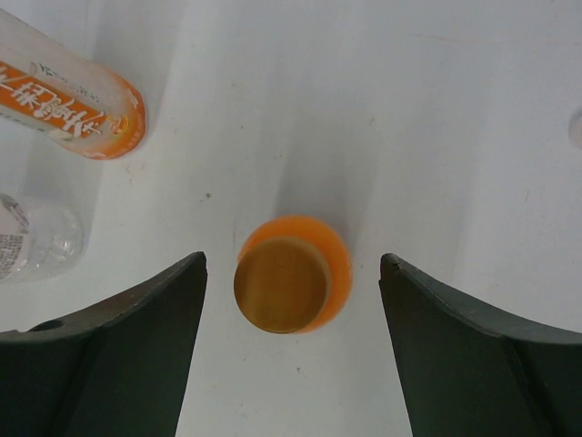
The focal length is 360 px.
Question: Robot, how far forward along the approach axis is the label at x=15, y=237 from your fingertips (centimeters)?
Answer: Approximately 4.7 cm.

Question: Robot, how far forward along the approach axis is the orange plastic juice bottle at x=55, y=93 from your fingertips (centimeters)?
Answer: Approximately 8.7 cm.

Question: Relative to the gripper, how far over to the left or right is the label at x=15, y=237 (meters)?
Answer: 0.171 m to the left.

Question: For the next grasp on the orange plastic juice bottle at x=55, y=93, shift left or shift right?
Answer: Left.

